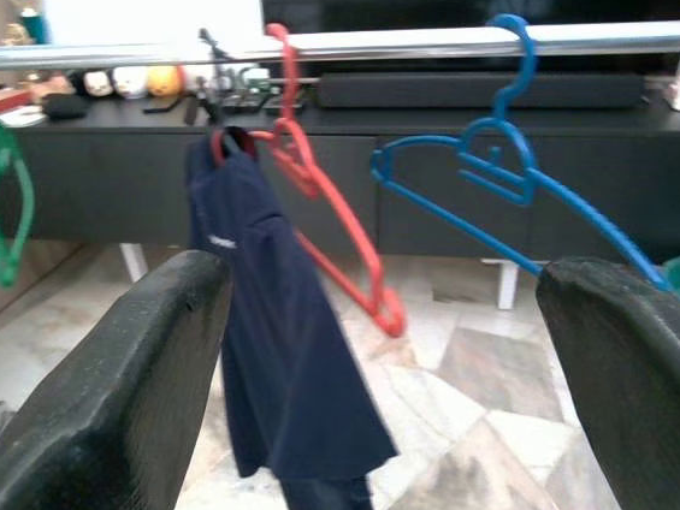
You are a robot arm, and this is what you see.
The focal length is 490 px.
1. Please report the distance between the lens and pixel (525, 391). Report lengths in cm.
109.3 cm
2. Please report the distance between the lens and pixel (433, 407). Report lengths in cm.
107.3 cm
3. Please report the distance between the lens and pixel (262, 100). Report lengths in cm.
121.3 cm
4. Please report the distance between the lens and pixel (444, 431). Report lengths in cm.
102.3 cm
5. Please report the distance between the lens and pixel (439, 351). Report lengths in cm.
120.1 cm
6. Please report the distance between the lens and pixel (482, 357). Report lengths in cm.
117.9 cm
